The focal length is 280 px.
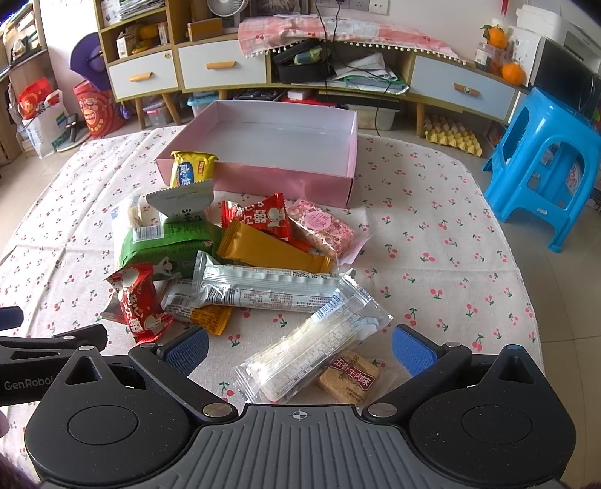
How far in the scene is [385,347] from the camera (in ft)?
0.731

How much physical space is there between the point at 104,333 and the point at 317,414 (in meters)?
0.167

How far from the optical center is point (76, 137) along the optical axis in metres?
1.199

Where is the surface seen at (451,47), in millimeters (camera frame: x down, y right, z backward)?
(-815, 609, -818)

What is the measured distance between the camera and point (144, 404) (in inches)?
2.00

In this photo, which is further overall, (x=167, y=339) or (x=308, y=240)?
(x=308, y=240)

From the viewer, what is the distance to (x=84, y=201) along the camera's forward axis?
1.135 feet

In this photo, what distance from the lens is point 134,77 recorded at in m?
0.929

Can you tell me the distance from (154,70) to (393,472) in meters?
1.347

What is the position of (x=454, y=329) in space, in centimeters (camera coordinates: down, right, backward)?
(7.9, 14.8, -23.2)

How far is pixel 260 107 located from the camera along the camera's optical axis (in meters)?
0.443

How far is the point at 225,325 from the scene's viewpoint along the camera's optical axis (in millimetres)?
233

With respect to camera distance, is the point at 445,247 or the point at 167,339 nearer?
the point at 167,339

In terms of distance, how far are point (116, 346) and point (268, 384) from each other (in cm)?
15.1

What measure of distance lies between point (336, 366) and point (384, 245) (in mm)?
151

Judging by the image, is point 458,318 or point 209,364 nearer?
point 209,364

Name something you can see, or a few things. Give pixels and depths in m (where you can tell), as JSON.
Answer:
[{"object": "yellow pack", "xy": [190, 169], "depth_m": 0.296}, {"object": "clear packet", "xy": [315, 347]}, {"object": "green pack", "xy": [167, 245], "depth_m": 0.231}, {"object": "pink box", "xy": [284, 184], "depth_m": 0.324}, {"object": "brown biscuit", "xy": [351, 377], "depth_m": 0.188}]

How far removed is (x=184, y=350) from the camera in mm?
95
